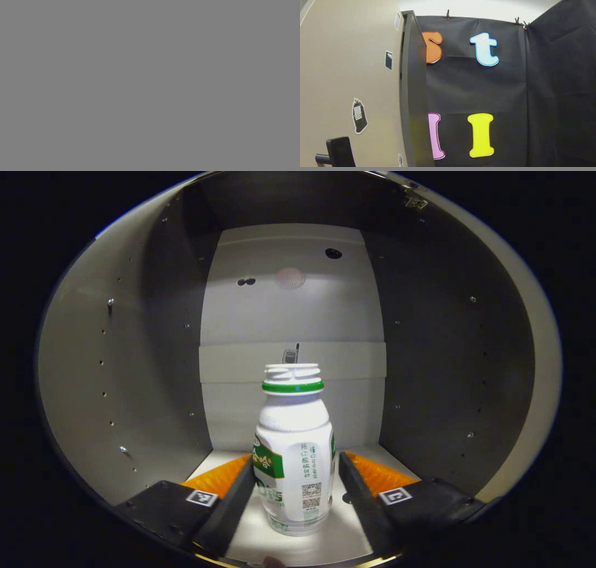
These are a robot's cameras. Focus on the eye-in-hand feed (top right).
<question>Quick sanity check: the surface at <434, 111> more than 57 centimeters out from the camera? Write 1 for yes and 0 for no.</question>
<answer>1</answer>
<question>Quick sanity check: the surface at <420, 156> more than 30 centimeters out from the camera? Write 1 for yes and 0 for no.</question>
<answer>1</answer>
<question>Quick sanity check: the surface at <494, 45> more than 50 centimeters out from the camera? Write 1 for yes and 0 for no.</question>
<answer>1</answer>
